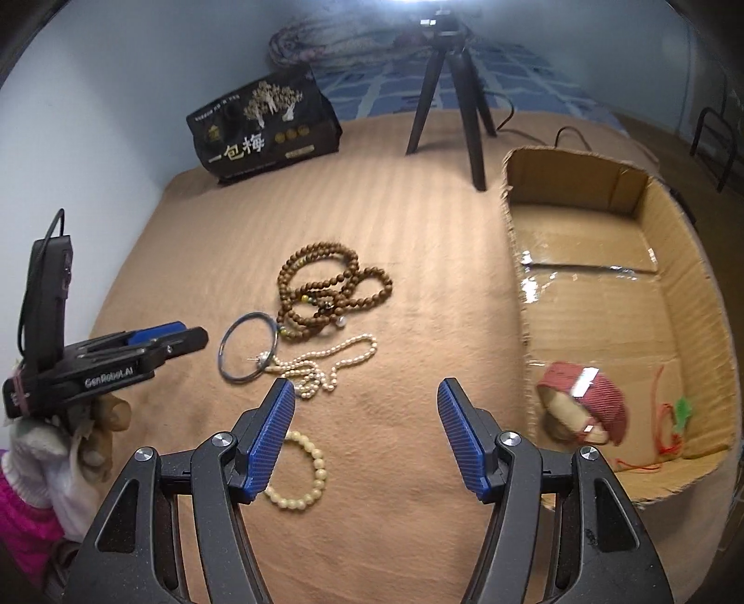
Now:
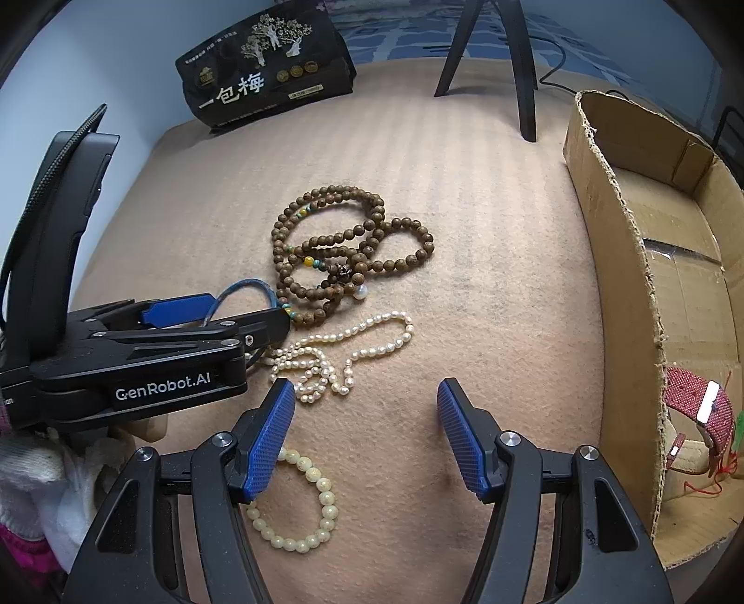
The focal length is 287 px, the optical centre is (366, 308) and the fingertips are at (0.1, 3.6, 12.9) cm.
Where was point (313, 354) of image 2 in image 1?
[310, 365]
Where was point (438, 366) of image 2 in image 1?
[393, 369]
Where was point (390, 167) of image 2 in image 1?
[365, 225]
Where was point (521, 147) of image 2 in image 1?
[470, 199]
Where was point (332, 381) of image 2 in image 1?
[322, 382]
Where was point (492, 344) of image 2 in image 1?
[430, 354]
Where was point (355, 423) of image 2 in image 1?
[337, 410]
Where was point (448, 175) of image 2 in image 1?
[408, 229]
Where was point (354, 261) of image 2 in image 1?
[336, 299]
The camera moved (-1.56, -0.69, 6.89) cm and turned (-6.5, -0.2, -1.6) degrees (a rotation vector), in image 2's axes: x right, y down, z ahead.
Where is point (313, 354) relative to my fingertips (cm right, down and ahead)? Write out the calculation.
Same point in image 1: (310, 365)
Lens distortion: small
Without the rotation = (310, 365) rotated by (6.5, 0.2, 1.6) degrees = (311, 330)
Shift in y = 330 - 354 = -24 px
Pixels from centre = 330 - 308 = 22 px
Depth = (focal length * move down - pixels from centre * move ahead) / shift = (287 * (-0.69) - 22 * 6.89) / (-24) = (-198.03 - 151.58) / (-24) = -349.61 / (-24) = 14.6 cm
Right of the camera = (x - centre x) * depth / focal length = (313 - 366) * 14.6 / 287 = -2.7 cm
Down from the camera = (y - centre y) * depth / focal length = (354 - 308) * 14.6 / 287 = 2.3 cm
Offset = (right, down, depth) - fingertips = (-2.7, 2.3, 14.6) - (0.1, 3.6, 12.9) = (-2.8, -1.3, 1.7) cm
Would closing now pinch that exact spot? no
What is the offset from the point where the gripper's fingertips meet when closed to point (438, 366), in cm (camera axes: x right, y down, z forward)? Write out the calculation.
Same point in image 1: (393, 369)
Lens distortion: small
Without the rotation = (393, 369) rotated by (6.5, 0.2, 1.6) degrees = (392, 336)
Shift in x = 392 - 438 = -46 px
Pixels from centre = 392 - 366 = 26 px
Depth = (focal length * move right - pixels from centre * move ahead) / shift = (287 * (-1.56) - 26 * 6.89) / (-46) = (-447.72 - 179.14) / (-46) = -626.86 / (-46) = 13.6 cm
Right of the camera ≈ 3.6 cm
Down from the camera ≈ 2.8 cm
Offset = (right, down, depth) - fingertips = (3.6, 2.8, 13.6) - (0.1, 3.6, 12.9) = (3.5, -0.8, 0.7) cm
Would closing now pinch that exact spot? maybe
